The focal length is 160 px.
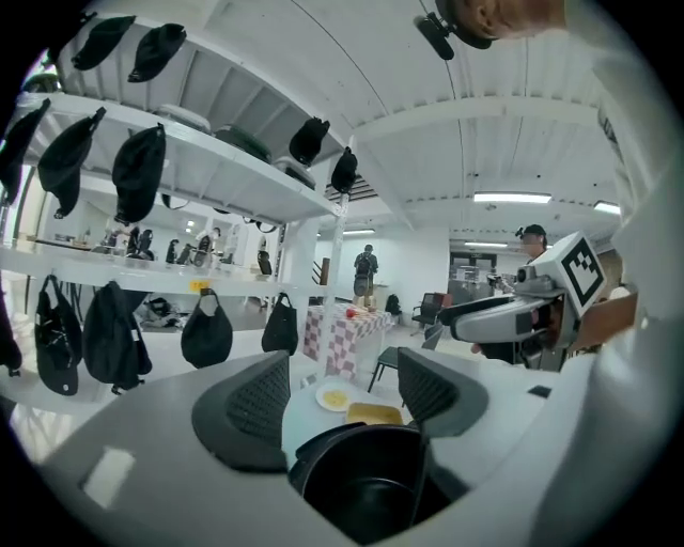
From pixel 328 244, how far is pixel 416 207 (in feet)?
9.049

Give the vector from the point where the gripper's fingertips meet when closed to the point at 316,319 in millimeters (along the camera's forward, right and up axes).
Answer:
(1206, -238, -355)

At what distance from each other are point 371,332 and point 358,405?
3.371 feet

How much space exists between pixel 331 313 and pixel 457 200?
11.075 ft

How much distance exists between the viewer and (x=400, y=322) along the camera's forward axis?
4131 mm

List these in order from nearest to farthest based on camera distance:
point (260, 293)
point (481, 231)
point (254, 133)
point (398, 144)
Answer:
point (260, 293) → point (254, 133) → point (398, 144) → point (481, 231)

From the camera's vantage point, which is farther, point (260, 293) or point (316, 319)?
point (316, 319)

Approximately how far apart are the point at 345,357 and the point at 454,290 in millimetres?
4481

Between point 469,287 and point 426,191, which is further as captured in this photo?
point 469,287

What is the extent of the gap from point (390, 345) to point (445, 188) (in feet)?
10.017

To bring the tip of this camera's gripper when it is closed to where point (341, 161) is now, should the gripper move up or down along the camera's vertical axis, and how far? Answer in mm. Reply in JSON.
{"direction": "up", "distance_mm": 643}

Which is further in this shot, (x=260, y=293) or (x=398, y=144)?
(x=398, y=144)

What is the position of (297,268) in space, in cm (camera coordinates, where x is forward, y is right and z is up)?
(118.9, -35.1, 2.2)

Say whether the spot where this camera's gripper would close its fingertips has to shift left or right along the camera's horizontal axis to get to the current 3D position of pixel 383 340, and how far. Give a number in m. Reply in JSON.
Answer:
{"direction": "right", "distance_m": 0.442}

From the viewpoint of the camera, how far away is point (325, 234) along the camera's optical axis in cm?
508.7

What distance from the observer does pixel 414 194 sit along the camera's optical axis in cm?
300.6

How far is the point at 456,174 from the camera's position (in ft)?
6.713

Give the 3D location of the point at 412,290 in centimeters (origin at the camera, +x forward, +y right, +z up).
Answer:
(411.1, 180.7, -49.5)

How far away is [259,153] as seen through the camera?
611 millimetres

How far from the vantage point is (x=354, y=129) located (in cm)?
165.3

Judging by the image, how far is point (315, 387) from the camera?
20.98 inches

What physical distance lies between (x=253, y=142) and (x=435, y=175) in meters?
2.746

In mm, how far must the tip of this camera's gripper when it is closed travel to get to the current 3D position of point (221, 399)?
87

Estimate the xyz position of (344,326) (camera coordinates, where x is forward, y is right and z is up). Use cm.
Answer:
(115.7, 0.3, -40.6)

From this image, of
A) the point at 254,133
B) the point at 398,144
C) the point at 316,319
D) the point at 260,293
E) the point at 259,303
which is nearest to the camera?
the point at 260,293

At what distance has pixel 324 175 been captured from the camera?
1.247 metres

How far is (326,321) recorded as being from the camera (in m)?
0.825
